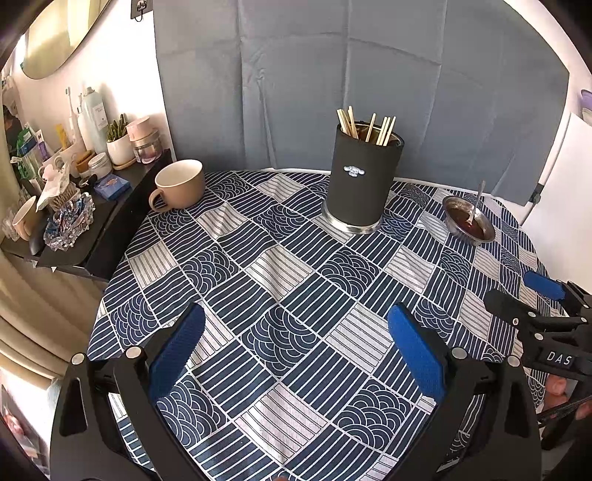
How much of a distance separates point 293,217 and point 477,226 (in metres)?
0.412

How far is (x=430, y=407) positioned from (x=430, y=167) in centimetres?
49.9

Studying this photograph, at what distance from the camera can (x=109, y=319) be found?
0.240m

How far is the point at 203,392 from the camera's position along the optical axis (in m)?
0.200

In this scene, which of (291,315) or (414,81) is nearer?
(291,315)

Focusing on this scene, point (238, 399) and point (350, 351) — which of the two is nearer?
point (238, 399)

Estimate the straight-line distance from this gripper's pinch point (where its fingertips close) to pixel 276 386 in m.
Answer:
0.152

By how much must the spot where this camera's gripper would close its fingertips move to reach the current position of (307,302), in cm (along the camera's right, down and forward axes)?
(1.7, 4.6, 15.9)

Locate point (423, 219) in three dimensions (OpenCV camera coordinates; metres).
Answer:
(0.265, -0.043, 0.415)

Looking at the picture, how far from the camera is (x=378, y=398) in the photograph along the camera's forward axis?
0.661 ft

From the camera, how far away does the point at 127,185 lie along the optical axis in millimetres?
341

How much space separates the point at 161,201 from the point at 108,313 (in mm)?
229

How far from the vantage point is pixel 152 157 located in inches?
15.98

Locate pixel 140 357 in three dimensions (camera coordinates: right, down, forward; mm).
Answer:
(-56, 43, 60)

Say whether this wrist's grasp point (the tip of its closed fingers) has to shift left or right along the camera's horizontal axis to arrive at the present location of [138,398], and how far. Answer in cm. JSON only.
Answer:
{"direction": "left", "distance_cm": 4.6}

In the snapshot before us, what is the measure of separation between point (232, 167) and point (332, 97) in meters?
0.268

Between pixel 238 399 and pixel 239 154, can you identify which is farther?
pixel 239 154

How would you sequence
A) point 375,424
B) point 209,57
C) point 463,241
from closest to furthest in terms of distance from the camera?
1. point 375,424
2. point 209,57
3. point 463,241

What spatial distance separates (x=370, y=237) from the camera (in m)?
0.375

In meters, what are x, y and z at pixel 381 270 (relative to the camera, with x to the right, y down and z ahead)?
(0.132, 0.046, 0.328)

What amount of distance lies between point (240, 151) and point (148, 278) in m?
0.320

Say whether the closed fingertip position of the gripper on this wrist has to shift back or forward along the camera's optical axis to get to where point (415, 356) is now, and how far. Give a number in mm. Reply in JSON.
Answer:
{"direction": "back", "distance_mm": 54}

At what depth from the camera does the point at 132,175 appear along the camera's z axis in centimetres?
37.7

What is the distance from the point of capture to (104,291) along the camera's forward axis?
266 millimetres

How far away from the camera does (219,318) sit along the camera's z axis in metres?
0.266

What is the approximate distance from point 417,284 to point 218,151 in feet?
1.541

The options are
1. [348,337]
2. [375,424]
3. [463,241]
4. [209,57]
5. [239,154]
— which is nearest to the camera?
[375,424]
